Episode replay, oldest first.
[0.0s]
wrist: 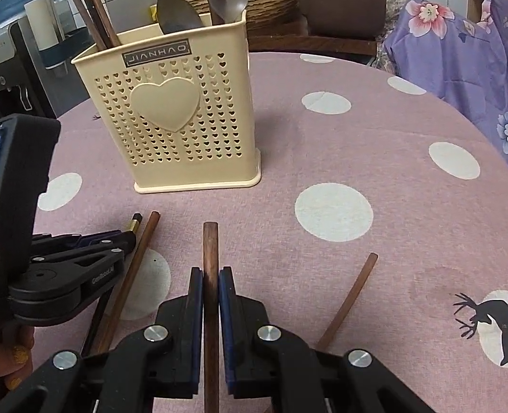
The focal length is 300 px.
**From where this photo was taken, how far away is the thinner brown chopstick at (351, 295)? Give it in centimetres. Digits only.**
20.0

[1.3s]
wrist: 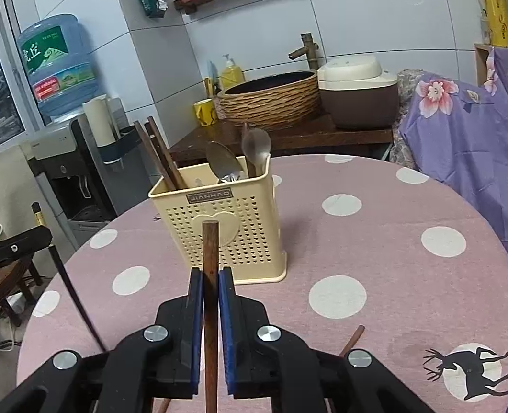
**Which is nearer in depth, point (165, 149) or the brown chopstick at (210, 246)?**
brown chopstick at (210, 246)

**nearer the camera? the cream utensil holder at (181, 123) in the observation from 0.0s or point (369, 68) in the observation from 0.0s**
cream utensil holder at (181, 123) in the observation from 0.0s

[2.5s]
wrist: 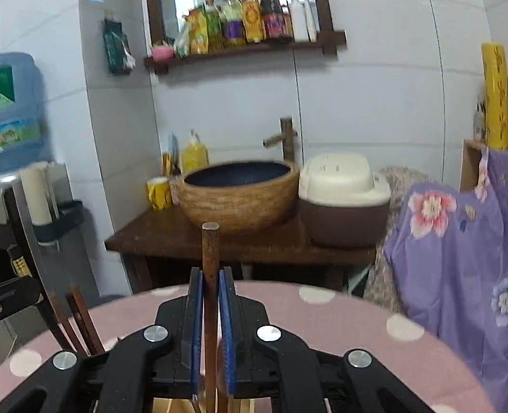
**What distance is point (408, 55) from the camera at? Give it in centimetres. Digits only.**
89.8

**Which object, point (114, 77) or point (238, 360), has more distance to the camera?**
point (114, 77)

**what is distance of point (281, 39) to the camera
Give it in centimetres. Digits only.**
87.4

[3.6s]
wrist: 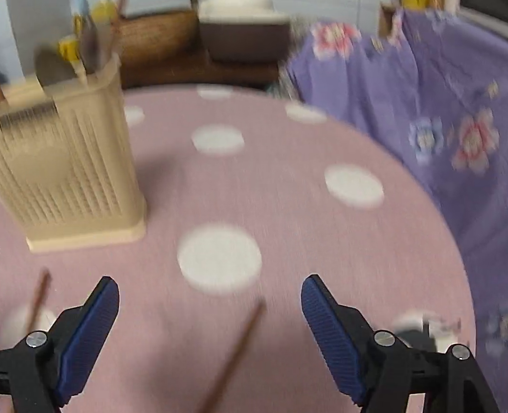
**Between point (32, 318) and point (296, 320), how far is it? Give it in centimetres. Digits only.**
22.2

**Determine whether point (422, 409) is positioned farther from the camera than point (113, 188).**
no

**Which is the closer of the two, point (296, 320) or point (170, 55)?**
point (296, 320)

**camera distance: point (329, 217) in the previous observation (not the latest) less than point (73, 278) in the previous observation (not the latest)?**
yes

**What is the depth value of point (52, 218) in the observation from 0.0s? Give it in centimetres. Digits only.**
28.0

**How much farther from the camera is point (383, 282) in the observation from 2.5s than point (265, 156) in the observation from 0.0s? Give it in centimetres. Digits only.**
37.4

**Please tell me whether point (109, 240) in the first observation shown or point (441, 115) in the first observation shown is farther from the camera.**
point (441, 115) in the first observation shown

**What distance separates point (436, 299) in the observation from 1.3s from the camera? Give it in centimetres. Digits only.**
28.9

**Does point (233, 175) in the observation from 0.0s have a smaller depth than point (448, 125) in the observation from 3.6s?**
yes

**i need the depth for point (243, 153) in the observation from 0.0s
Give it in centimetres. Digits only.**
26.1

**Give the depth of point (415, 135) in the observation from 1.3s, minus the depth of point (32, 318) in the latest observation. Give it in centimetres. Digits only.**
52.3

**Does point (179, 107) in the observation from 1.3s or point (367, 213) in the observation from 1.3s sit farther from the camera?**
point (179, 107) in the observation from 1.3s

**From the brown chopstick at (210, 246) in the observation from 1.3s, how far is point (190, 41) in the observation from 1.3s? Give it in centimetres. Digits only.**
138.8

